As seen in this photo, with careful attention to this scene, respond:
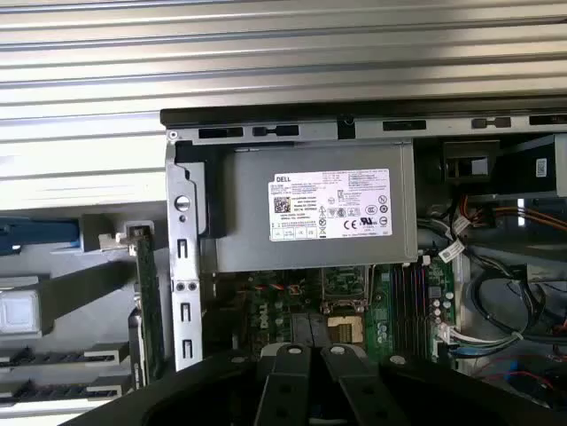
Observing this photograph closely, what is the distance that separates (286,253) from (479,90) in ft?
0.985

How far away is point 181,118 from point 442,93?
11.51 inches

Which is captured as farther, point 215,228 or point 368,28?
point 368,28

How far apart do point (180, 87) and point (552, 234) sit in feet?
1.382

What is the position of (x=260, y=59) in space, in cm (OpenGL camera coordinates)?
(-2.5, 16.7, -37.3)

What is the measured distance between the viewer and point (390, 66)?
1.220 feet

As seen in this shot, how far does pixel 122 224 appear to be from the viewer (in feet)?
1.220

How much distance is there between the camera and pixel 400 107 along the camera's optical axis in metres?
0.211

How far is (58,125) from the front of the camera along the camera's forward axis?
0.376m

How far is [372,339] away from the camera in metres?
0.368

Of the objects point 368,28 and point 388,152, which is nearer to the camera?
point 388,152

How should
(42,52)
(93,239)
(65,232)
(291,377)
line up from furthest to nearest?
(42,52) → (93,239) → (65,232) → (291,377)

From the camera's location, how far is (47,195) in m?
0.376

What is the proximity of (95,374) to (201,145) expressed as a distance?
12.07 inches

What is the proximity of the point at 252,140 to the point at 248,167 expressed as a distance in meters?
0.018

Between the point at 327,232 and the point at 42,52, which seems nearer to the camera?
the point at 327,232

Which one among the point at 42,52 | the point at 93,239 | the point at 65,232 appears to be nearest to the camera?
the point at 65,232

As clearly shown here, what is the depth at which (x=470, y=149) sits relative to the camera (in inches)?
8.81

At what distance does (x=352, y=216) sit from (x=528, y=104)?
128 millimetres

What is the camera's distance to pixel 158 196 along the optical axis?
37.7cm

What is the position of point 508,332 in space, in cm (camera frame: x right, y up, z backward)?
(22.9, -11.8, -35.4)

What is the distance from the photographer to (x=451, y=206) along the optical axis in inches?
13.63

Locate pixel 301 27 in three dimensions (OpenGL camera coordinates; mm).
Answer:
(19, 202, -371)
